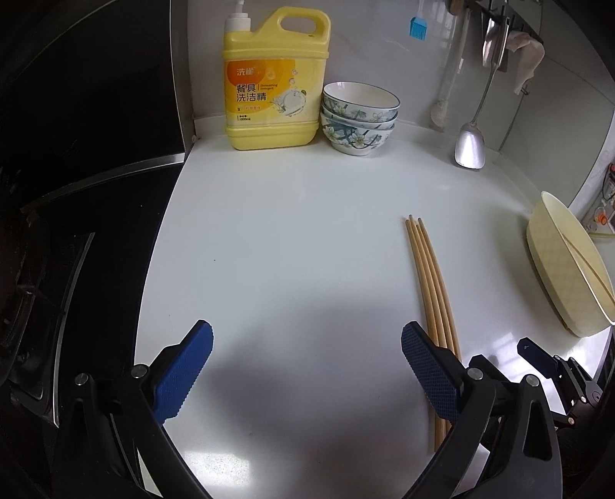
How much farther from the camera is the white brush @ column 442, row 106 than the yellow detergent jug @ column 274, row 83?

Roughly 10.8 cm.

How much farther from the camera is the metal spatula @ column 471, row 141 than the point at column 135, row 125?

Roughly 10.3 cm.

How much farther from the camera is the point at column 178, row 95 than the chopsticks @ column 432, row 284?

Roughly 3.6 cm.

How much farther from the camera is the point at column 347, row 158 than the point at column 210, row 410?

Roughly 20.8 cm.

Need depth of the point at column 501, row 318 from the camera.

Roughly 18.7 cm.

